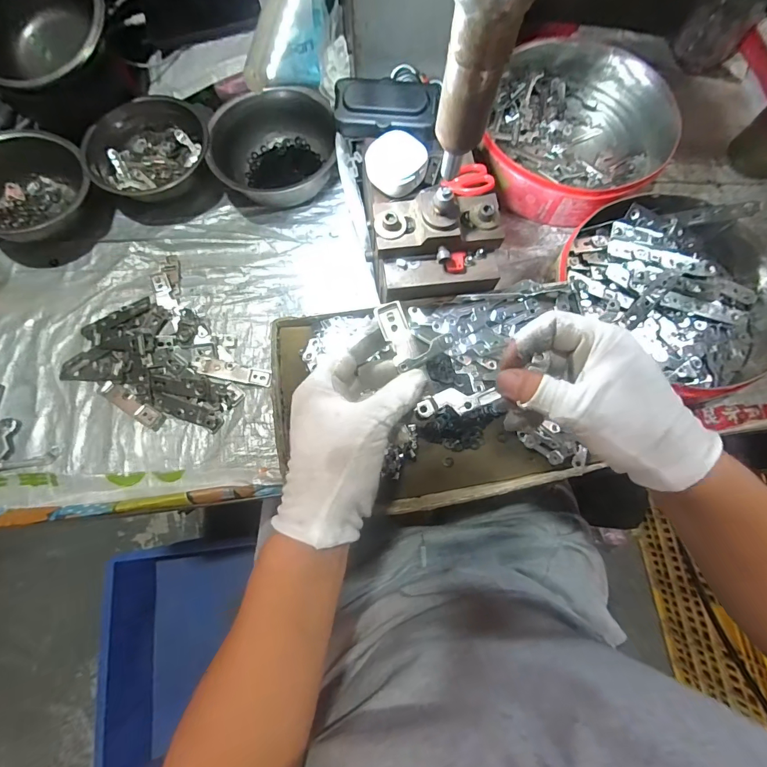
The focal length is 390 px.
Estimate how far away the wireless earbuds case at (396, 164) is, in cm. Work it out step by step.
Edges: (396, 129), (396, 199)
Physical span ≈ 7.0 cm
Span in pixels = 199 - 129 = 70 px
Distance from the camera = focal length × physical span / span in pixels = 390 × 7.0 / 70 = 39.0 cm
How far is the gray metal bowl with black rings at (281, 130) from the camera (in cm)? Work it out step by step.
Edges: (206, 152), (336, 152)
Physical span ≈ 16.3 cm
Span in pixels = 336 - 206 = 130 px
Distance from the camera = focal length × physical span / span in pixels = 390 × 16.3 / 130 = 48.9 cm
